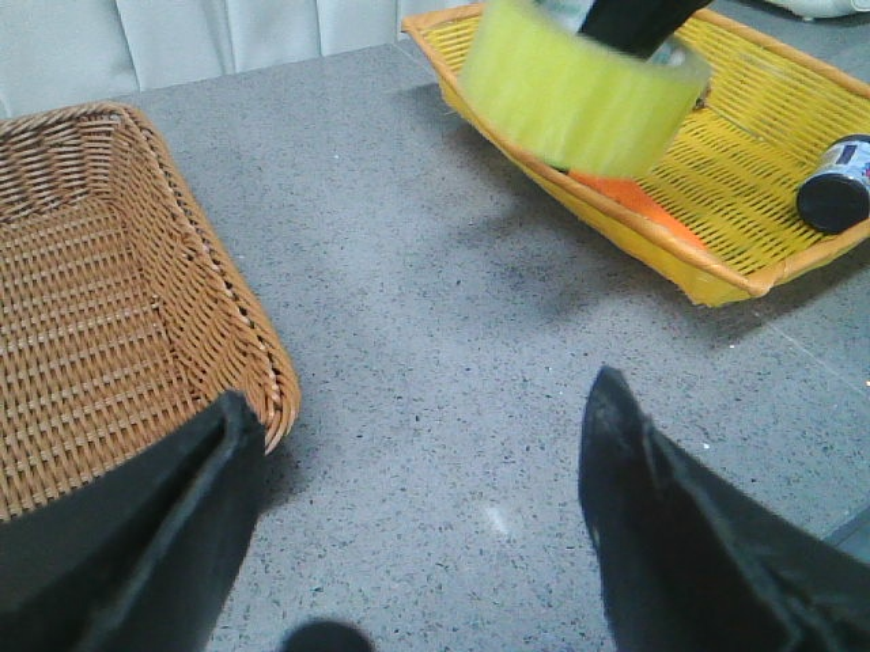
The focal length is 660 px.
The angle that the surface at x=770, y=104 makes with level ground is 66 degrees.
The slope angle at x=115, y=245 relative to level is 7 degrees.
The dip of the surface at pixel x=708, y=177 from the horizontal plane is 1 degree.
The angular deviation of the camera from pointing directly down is 45 degrees.
